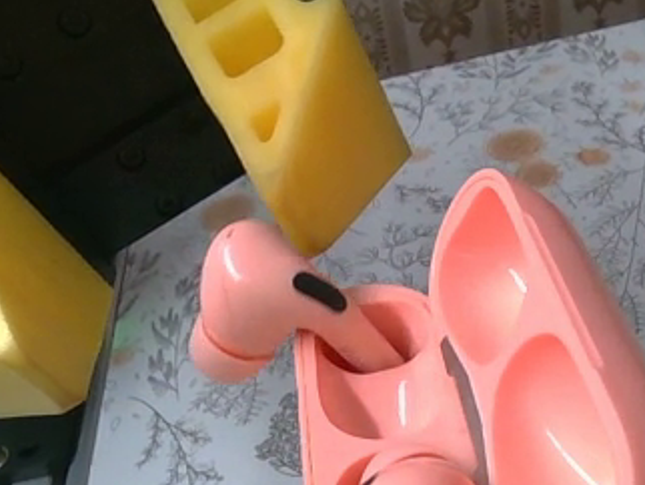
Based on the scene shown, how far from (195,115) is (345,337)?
0.311 feet

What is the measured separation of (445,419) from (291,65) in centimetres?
5.7

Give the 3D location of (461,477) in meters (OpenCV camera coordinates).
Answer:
(0.013, 0.023, 0.072)

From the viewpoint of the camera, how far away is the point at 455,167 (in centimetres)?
53.1

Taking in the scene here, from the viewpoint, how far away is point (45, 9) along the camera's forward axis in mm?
164

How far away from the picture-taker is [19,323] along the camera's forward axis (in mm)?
118

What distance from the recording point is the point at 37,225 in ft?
0.505

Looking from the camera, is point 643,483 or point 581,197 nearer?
point 643,483

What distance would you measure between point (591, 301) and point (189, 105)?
0.126 m

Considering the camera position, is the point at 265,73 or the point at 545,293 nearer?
the point at 545,293

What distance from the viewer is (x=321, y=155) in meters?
0.116

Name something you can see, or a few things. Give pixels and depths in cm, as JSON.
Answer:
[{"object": "salmon-pink charging case", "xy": [563, 421], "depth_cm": 7.4}]

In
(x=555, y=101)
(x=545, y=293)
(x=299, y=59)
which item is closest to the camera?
(x=545, y=293)

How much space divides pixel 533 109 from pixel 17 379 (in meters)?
0.508

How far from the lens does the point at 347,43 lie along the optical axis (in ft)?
0.394

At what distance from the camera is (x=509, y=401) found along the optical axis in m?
0.081

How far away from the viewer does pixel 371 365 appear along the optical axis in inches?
4.16

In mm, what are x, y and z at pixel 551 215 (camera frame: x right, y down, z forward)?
(26, -3, 87)
